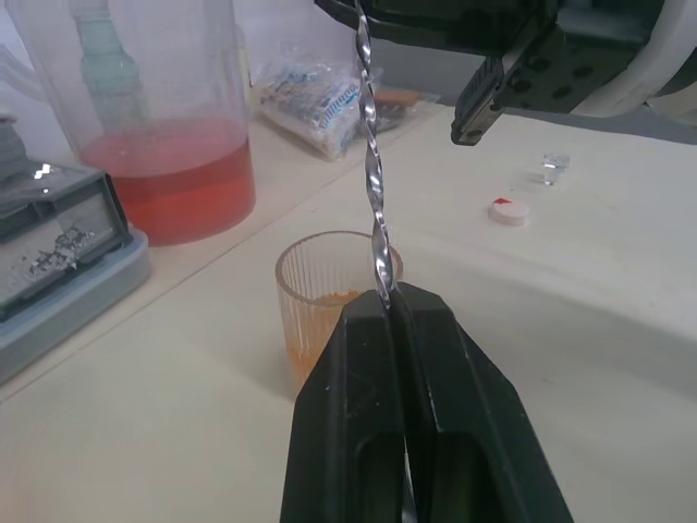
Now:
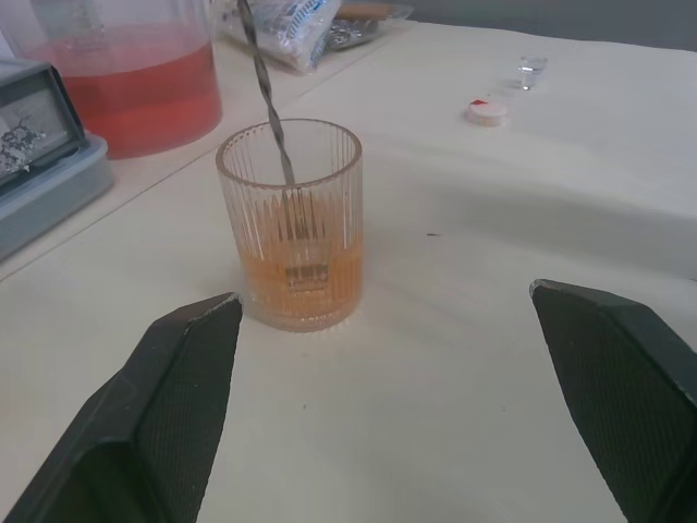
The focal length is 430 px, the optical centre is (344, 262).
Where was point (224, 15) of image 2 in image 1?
[262, 100]
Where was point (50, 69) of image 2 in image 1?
[104, 176]
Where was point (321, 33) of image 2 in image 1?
[352, 123]
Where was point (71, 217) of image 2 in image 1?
[109, 309]
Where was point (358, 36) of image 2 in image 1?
[387, 122]
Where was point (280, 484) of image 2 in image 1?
out of view
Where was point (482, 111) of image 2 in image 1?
[506, 211]
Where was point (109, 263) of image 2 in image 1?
[141, 363]
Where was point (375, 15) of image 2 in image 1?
[403, 102]
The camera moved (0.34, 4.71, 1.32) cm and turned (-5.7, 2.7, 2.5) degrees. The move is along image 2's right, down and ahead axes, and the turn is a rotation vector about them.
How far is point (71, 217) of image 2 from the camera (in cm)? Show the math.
Match in image 1: (109, 309)
Lens distortion: small
Corrected for the turn = (109, 309) rotated by (5.7, -2.7, -2.5) degrees = (85, 278)
Shift in y = 278 - 217 = 61 px
Pixels from centre = 278 - 262 = 16 px
Depth = (focal length · move down - pixels from centre · move ahead) / shift = (430 · 4.71 - 16 · 1.32) / 61 = (2025.3 - 21.12) / 61 = 2004.18 / 61 = 32.9 cm
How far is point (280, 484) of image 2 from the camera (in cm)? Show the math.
Match in image 1: out of view, so can't triangulate
Depth by eye ≈ 17.1 cm
